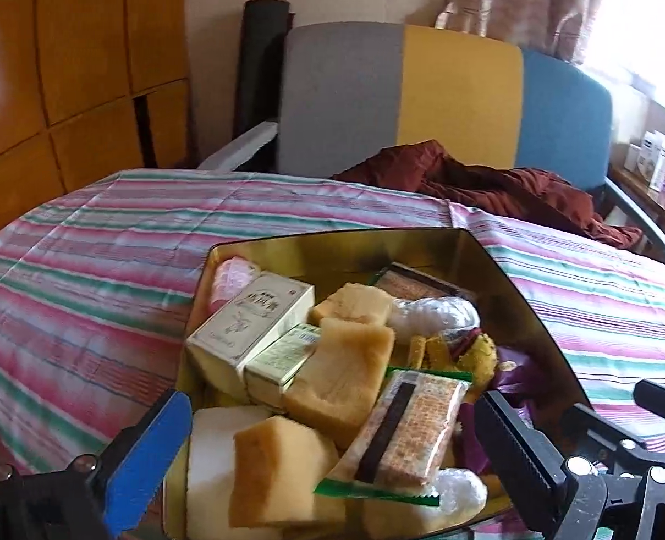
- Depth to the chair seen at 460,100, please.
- Its depth is about 87.0 centimeters.
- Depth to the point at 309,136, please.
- Its depth is about 101.3 centimeters.
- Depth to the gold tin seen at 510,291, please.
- Its depth is about 27.7 centimeters.
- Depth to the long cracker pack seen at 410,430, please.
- Its depth is about 16.6 centimeters.
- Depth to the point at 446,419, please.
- Its depth is about 17.2 centimeters.
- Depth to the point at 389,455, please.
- Its depth is about 15.0 centimeters.
